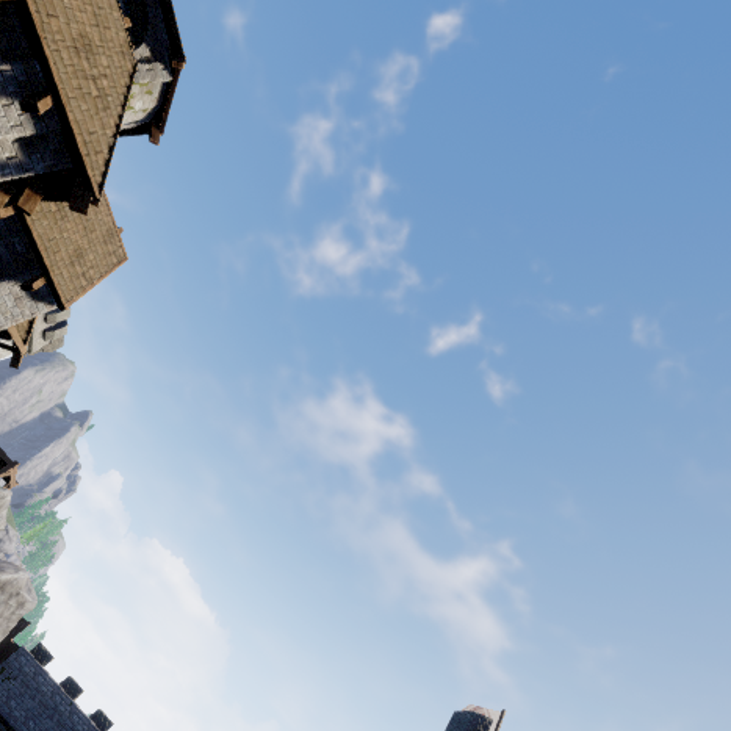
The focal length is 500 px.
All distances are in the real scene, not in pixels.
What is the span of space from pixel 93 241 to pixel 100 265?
614 mm

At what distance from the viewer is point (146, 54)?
1380cm

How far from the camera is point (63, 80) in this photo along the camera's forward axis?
8.42 metres

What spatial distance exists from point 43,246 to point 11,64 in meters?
4.24

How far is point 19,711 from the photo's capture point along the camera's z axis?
973 inches

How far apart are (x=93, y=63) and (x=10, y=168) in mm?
2739

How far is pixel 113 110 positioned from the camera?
10.0m

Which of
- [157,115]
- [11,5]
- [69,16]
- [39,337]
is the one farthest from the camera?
[39,337]

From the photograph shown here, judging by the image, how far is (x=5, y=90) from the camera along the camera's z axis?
7.84m

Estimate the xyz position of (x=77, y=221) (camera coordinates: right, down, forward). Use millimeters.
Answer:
(-7277, -3547, 12627)

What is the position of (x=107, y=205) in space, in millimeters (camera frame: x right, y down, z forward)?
(-7315, -4410, 14204)

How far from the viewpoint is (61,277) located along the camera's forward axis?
11.7m

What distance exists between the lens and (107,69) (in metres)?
9.98

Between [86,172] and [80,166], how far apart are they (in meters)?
0.13

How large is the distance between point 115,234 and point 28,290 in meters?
4.17

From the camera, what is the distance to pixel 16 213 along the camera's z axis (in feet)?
35.4

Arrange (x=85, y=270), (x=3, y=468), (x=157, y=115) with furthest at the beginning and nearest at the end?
1. (x=3, y=468)
2. (x=157, y=115)
3. (x=85, y=270)

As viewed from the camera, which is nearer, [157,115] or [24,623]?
[157,115]

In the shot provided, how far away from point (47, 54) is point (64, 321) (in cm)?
3825

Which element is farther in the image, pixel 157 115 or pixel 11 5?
pixel 157 115

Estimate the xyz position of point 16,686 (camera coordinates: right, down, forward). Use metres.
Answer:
(-18.93, 17.42, 25.16)

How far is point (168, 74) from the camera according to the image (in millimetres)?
14328

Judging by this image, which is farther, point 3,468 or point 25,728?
point 3,468
